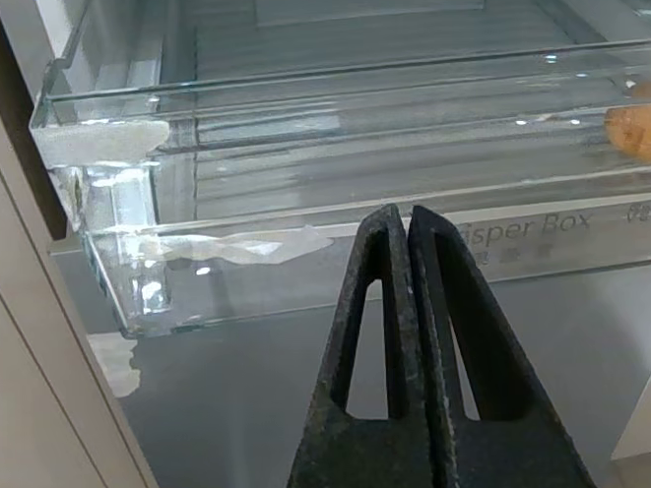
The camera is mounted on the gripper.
How far back from the lens is point 124,132, in mm? Answer in JSON.
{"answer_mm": 264}
How far away from the viewer does point 570,315 sit, in mm? Answer in JSON.
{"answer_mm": 637}
Which one is deeper in the image, point 125,469 or point 472,12? Answer in JSON.
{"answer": "point 125,469"}
From where this photo was taken, how far away is point 540,3, in mm? Answer in JSON.
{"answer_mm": 650}
How far is point 472,12 to point 570,315, in mm? Answer in JSON.
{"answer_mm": 324}
How far away from the viewer does point 187,369 sit, in mm? Answer in JSON.
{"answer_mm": 643}
